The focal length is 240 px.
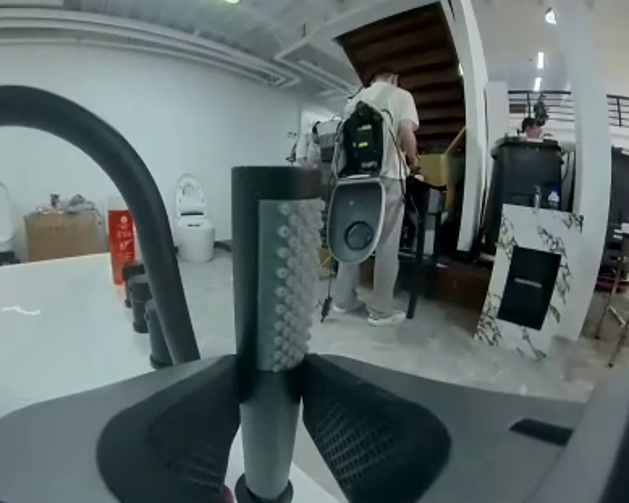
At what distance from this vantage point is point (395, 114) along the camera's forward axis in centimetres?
178.6

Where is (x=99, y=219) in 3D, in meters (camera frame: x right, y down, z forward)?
(-3.091, -0.432, 2.708)

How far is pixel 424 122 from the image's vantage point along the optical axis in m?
5.255

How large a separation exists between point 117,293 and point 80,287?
0.636 feet

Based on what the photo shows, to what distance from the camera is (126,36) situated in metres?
2.312

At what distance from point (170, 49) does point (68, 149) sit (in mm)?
2535

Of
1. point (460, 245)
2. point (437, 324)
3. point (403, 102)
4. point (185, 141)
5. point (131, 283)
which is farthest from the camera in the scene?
point (185, 141)

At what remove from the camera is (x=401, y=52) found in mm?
3770

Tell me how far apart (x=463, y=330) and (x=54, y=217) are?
464.9 cm

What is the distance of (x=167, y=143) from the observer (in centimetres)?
370.8

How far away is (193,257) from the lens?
385.7 cm

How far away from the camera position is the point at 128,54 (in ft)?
8.862

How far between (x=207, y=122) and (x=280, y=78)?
215.6cm

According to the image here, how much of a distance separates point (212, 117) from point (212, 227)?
2.392 meters

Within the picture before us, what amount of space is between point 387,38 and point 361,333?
497.9 cm

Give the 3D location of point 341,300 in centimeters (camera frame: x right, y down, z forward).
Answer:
(28.5, 49.6, 250.1)

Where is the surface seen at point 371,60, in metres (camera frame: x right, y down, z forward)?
(1.269, -3.826, 4.152)

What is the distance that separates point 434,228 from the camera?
293.6cm

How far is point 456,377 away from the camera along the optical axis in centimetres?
164.5

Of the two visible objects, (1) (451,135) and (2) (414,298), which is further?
(1) (451,135)

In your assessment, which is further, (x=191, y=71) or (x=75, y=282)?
(x=191, y=71)

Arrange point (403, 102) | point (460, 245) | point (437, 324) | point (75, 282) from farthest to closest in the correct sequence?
point (460, 245) > point (437, 324) > point (403, 102) > point (75, 282)

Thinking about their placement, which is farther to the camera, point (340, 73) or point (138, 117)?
point (340, 73)
